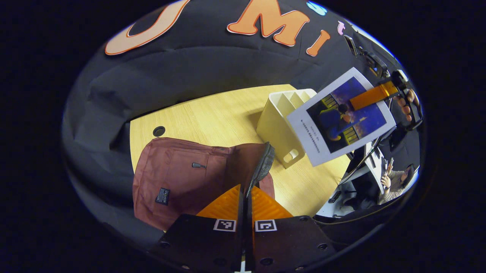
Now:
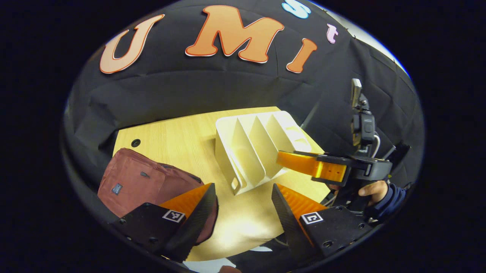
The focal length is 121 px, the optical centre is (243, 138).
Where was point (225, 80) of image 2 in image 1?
[256, 59]
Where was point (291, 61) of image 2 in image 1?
[310, 46]
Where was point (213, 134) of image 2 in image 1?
[247, 111]
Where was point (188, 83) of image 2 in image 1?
[223, 60]
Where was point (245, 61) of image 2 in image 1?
[277, 43]
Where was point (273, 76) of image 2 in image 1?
[295, 57]
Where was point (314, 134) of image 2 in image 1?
hidden
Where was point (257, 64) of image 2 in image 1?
[286, 46]
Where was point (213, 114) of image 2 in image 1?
[239, 92]
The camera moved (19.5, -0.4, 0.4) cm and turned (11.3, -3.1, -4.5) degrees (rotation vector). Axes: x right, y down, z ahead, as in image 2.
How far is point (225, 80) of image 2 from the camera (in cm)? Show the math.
Same point in image 1: (256, 59)
Lens distortion: too large to triangulate
Depth by eye ≈ 49.6 cm
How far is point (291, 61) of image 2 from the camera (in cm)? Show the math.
Same point in image 1: (310, 46)
Lens distortion: too large to triangulate
Depth by eye ≈ 50.9 cm
